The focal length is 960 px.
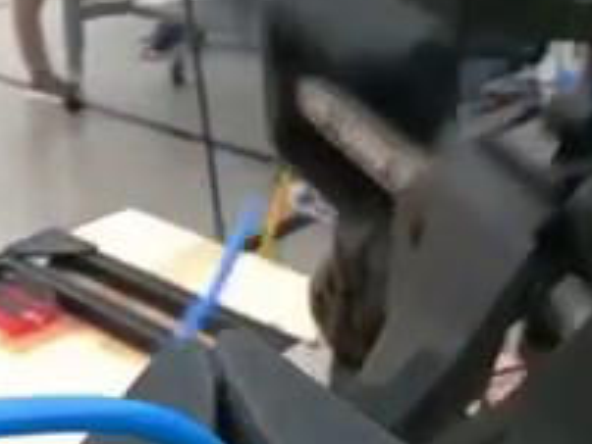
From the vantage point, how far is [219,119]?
10.993 ft

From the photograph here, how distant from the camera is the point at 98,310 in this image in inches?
29.32

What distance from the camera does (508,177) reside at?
0.20 meters

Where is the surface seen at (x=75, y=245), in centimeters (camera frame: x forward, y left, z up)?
(83.4, 19.8, -2.1)

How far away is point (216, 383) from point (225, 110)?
3376 millimetres

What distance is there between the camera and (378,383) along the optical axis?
19.6cm

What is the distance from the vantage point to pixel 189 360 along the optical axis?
0.09m

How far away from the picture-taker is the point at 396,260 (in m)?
0.21

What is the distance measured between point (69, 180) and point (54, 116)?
642mm

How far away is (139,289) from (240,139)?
2440 millimetres

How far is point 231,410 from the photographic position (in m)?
0.09

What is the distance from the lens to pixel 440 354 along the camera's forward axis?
0.629 ft

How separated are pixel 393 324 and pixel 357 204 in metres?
0.04

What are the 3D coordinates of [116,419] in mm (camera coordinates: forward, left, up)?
(74, 14, -15)

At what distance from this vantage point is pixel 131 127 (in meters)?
3.38

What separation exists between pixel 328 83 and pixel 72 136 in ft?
10.36

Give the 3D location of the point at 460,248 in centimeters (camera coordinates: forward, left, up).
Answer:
(19.4, -3.1, -0.5)
